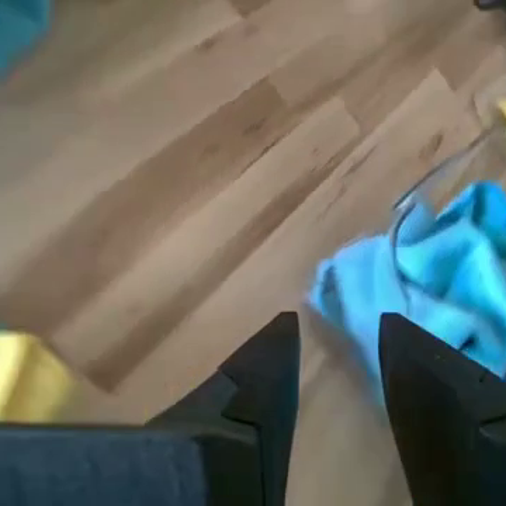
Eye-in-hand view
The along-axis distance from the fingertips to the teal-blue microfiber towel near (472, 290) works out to 14.7 cm.
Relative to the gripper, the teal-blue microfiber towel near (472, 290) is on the right.
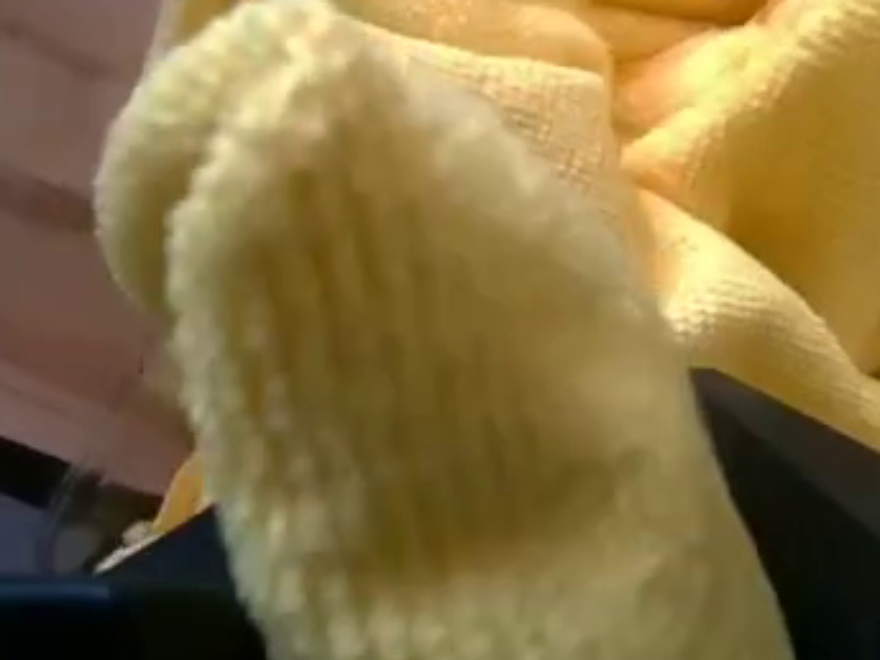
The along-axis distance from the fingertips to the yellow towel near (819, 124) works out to 5.0 cm.
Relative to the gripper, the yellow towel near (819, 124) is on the right.
